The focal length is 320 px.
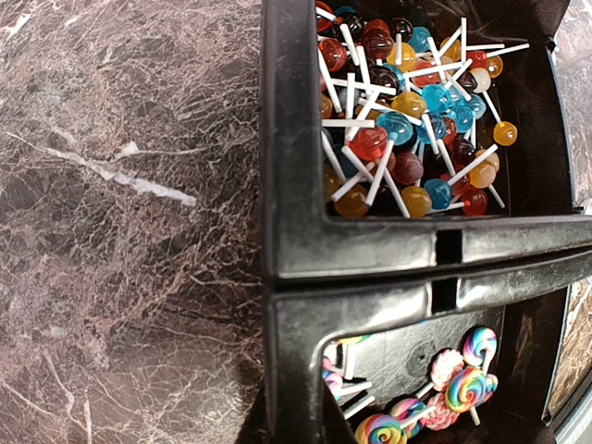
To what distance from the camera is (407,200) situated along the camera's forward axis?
0.125 meters

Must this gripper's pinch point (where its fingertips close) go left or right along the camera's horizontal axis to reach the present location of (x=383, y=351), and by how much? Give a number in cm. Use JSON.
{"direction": "right", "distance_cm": 4.2}

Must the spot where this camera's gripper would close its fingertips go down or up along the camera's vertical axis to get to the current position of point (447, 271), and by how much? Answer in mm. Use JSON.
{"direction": "up", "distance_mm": 44}

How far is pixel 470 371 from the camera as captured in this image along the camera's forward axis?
13.9cm

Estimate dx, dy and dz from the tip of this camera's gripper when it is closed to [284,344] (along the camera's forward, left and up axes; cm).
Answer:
(-4.2, 0.3, 3.4)

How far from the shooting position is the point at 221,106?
14.4 cm

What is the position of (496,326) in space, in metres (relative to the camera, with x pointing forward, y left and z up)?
(0.152, -0.122, -0.060)

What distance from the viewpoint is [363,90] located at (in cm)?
11.8

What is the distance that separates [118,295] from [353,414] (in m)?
0.126

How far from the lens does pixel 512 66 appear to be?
13.6 centimetres

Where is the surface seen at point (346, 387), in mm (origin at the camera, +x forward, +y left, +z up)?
(129, -26, -74)

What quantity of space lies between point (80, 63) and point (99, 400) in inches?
6.95

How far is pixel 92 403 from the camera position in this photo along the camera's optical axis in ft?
0.415

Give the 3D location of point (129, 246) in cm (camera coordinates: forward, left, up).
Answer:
(13.4, 7.3, -1.1)

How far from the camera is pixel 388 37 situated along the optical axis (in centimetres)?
12.0

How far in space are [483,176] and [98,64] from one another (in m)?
0.201

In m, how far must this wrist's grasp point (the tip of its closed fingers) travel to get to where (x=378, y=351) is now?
0.058

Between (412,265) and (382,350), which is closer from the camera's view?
(412,265)

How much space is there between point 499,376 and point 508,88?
0.173 metres

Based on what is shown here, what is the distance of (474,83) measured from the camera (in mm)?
135

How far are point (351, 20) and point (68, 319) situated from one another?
0.194 m

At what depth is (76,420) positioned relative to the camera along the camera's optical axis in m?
0.124

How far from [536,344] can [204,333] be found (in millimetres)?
180

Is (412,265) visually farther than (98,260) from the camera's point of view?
No
